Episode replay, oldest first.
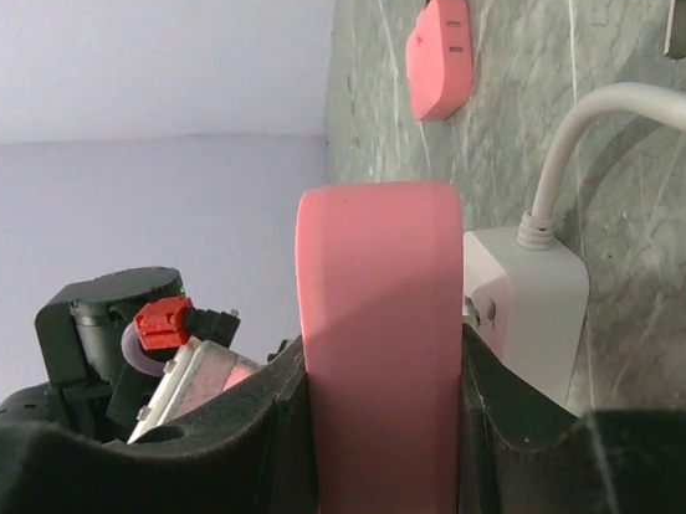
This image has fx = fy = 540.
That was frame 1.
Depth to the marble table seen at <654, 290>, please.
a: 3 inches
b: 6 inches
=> b
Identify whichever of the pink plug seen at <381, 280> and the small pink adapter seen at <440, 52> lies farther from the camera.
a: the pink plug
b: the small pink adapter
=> b
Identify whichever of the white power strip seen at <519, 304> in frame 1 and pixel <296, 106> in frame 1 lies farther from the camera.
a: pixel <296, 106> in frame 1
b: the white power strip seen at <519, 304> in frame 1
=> a
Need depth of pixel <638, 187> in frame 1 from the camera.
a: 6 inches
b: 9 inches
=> a
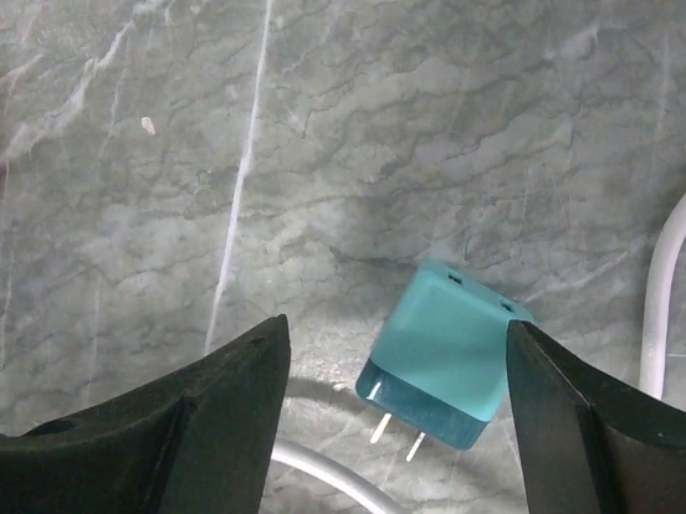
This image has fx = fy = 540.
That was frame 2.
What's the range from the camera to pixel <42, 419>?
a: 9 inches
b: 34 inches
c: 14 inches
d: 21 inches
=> a
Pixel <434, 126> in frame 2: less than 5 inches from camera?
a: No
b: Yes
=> a
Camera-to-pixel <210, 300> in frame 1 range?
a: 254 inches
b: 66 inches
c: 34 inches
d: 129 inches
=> c
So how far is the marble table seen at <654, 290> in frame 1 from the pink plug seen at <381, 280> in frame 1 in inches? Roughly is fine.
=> 4 inches
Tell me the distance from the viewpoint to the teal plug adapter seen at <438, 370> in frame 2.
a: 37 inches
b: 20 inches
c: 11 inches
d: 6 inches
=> d
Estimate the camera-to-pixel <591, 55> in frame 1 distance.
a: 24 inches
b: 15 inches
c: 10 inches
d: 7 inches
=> d
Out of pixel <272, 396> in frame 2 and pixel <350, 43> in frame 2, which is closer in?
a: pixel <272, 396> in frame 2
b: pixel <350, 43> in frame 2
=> a
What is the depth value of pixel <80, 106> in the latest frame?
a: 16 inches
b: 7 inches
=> b
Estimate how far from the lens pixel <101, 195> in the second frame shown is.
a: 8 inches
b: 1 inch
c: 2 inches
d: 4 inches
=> a
